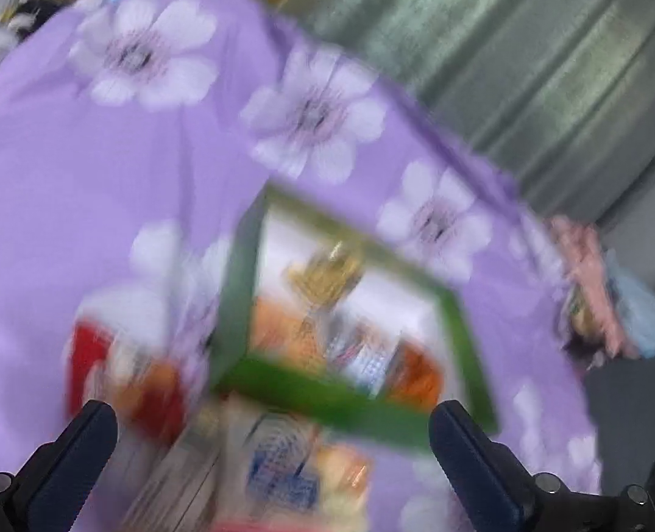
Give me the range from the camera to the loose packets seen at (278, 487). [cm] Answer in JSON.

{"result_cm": 18.3}

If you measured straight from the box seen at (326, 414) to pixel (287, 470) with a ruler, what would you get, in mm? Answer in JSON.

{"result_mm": 57}

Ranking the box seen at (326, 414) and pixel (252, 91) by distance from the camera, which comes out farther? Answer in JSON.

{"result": "pixel (252, 91)"}

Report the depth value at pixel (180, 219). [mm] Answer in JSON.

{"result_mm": 313}

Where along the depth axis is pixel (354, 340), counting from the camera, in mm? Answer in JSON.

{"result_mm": 298}

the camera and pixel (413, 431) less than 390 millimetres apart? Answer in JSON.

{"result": true}

